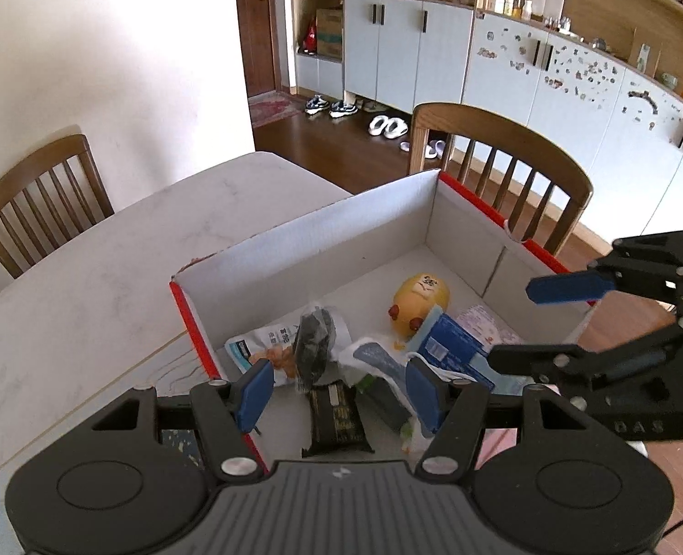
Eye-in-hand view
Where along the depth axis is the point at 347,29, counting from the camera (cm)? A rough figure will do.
roughly 195 cm
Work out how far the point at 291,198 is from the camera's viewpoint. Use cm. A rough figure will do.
roughly 48 cm
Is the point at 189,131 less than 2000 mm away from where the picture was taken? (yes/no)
yes
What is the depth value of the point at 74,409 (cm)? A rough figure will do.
roughly 26 cm
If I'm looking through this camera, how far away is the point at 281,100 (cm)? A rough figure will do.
roughly 267 cm
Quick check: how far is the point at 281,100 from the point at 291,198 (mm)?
roughly 2656 mm
